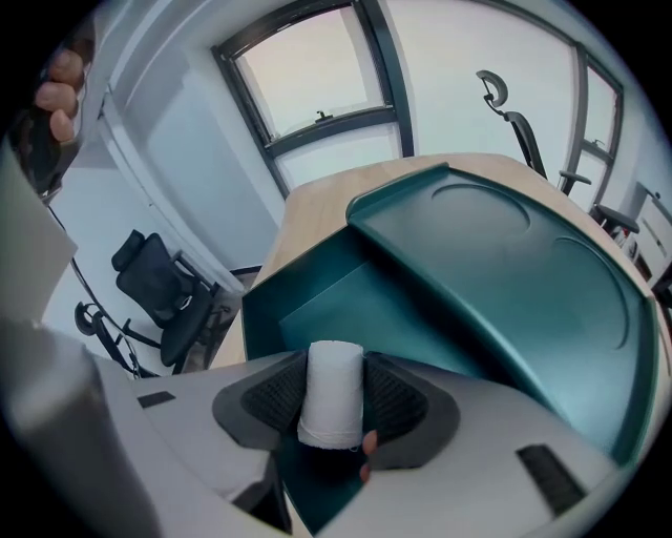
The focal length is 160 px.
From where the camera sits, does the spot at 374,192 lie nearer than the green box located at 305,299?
yes
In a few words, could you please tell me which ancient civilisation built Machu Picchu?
The Inca civilisation
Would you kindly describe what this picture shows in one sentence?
A gripper holds a white cylindrical roll over an open teal-green box with its lid askew on a wooden table, in a bright room with windows and black office chairs.
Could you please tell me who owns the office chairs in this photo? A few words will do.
I can't tell from the photo.
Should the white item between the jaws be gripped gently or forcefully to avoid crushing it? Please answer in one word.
Gently
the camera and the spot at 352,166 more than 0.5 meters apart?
yes
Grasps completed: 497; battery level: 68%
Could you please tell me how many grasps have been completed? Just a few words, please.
497 grasps
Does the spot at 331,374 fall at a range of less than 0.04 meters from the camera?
no
